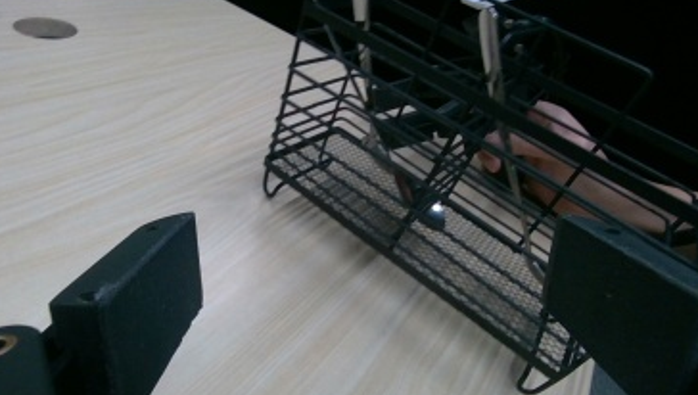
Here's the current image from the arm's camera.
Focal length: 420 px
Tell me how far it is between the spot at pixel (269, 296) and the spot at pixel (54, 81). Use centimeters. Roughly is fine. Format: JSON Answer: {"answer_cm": 25}
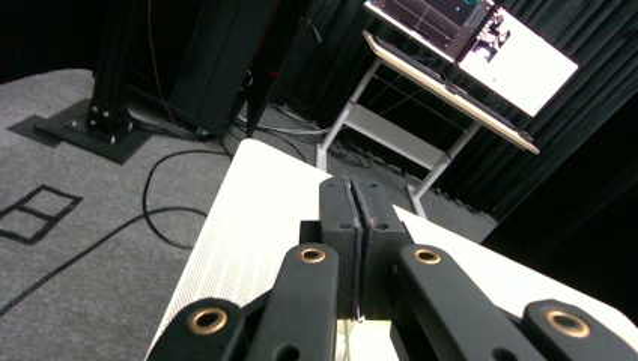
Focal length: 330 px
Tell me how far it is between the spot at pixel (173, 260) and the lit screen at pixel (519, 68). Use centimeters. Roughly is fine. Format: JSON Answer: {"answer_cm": 198}
